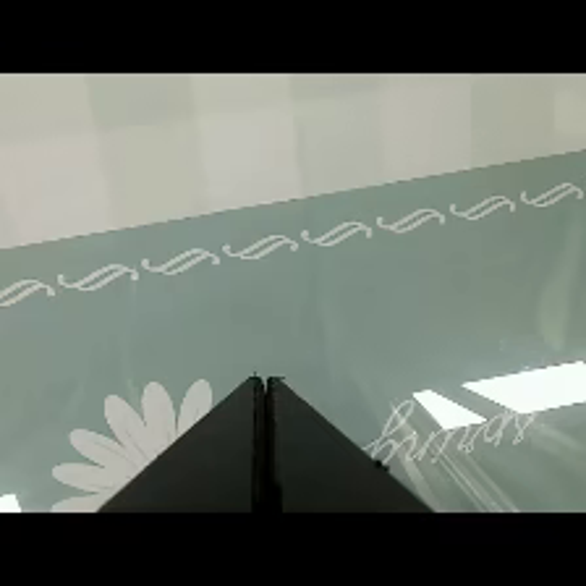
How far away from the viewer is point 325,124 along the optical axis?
0.264 meters

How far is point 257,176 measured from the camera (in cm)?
26.5

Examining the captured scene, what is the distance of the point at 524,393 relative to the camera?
334mm

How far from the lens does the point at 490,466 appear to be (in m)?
0.345

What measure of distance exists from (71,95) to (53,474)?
0.169m

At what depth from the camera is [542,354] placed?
1.077 feet

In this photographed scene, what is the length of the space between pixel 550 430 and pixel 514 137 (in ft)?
0.539

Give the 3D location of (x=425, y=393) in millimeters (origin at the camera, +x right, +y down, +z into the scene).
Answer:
(77, 46, 320)

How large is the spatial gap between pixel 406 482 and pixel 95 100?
24.3 cm

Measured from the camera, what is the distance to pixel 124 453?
295 mm

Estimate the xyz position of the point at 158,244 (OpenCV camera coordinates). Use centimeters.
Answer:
(-4.9, -2.5, 26.6)

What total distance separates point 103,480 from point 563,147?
26.6 cm

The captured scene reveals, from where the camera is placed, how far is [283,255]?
27.9cm

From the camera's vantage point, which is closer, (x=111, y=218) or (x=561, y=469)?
(x=111, y=218)

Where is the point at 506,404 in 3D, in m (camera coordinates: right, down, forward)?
(0.124, 0.054, 0.334)

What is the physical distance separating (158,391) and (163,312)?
0.038 meters

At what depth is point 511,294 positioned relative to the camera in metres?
0.312

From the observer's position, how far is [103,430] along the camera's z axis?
28.9 cm

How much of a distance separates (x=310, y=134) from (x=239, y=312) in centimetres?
8.4
